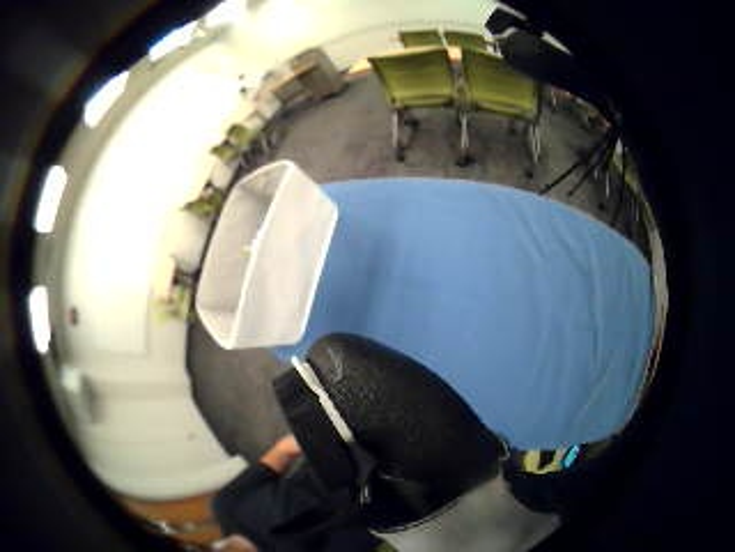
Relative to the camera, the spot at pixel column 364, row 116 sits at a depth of 145.9 centimetres.
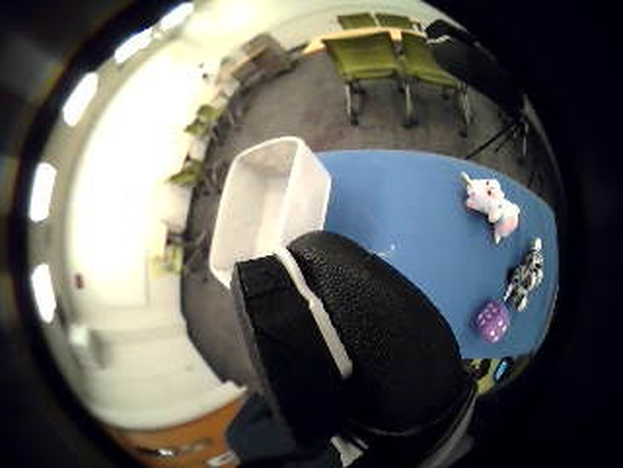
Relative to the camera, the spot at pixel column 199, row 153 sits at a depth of 221.9 centimetres.
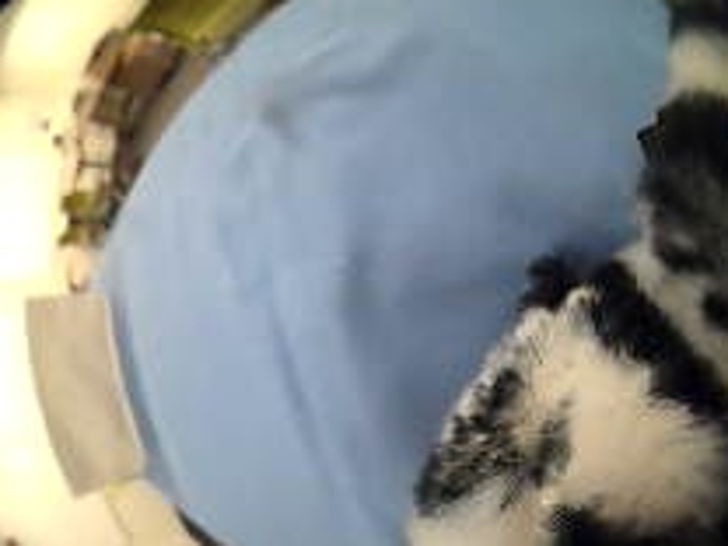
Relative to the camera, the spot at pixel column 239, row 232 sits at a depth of 14.2 centimetres.
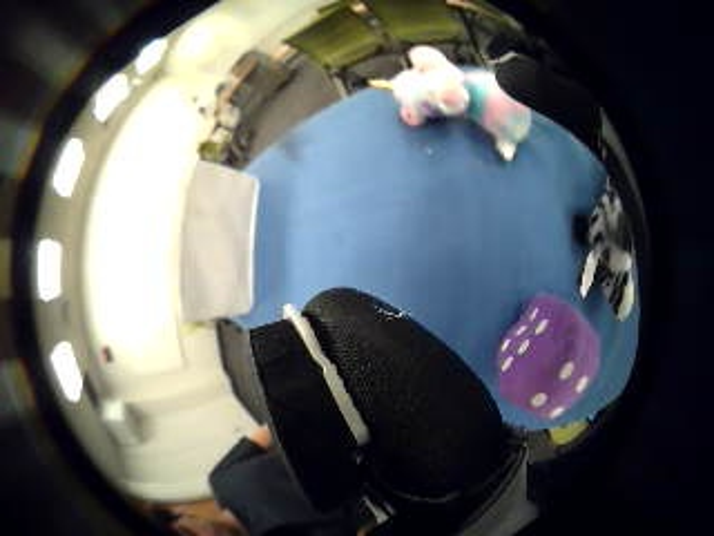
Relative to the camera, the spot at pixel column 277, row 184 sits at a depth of 33.2 centimetres.
